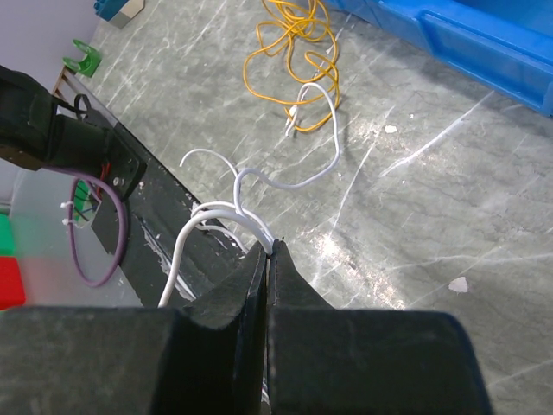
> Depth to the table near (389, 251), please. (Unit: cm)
21.3 cm.
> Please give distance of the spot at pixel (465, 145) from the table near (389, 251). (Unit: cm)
7.7 cm.
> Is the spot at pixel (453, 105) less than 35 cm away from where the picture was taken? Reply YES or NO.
YES.
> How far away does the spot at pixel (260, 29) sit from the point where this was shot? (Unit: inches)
12.9 in.
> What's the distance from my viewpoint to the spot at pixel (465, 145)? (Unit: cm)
19.9 cm.
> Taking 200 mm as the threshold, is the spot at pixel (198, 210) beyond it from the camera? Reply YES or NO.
YES.
